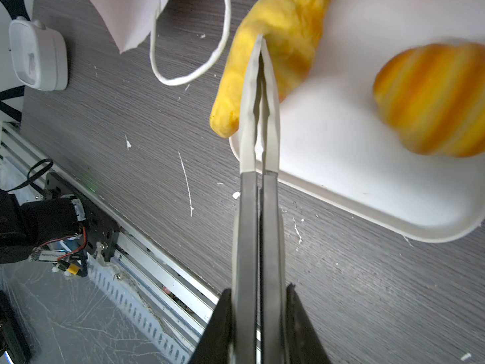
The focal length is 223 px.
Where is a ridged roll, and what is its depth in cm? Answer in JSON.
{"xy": [454, 98], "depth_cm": 12.9}
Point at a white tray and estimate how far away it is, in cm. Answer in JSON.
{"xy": [368, 178], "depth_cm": 19.5}
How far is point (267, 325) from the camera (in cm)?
6.5
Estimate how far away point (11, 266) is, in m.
0.501
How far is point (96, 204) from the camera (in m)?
0.362
